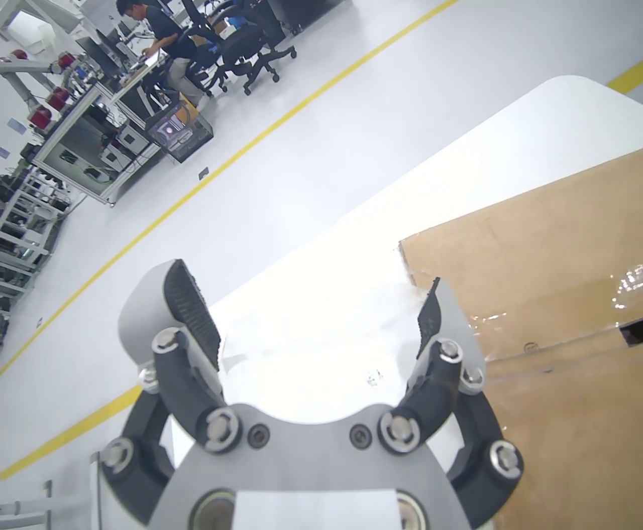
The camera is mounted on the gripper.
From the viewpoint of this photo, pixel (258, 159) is 6.1 ft away.
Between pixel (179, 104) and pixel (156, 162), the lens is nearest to pixel (179, 104).
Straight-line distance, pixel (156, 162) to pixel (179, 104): 3.1 ft.
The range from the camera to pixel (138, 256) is 6.8 ft.
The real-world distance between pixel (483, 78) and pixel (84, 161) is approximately 12.3 ft.
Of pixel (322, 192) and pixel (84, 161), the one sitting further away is pixel (84, 161).
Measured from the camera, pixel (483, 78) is 4.0 ft away.
